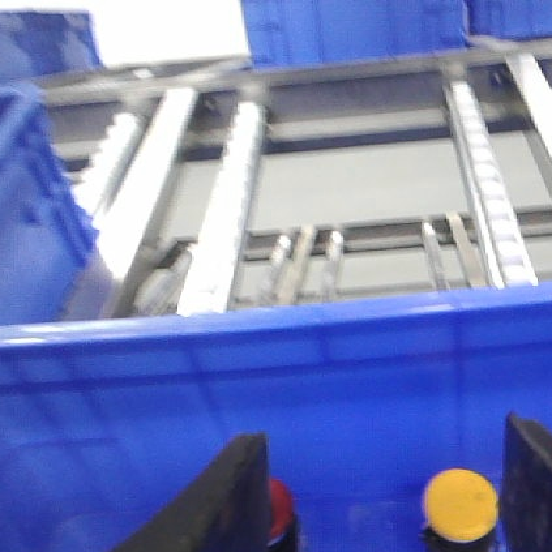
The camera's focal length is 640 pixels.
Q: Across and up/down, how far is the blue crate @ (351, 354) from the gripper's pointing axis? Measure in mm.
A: The in-plane displacement from the gripper axis to the blue crate @ (351, 354) amounts to 15 millimetres to the left and 75 millimetres down.
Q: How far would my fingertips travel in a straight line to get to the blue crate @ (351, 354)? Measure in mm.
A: Looks like 222 millimetres.
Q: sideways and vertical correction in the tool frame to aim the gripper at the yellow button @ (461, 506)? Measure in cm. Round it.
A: Move the gripper 4 centimetres to the right and 15 centimetres down.
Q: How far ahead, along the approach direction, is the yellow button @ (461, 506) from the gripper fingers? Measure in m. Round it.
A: That'd be 0.18 metres.
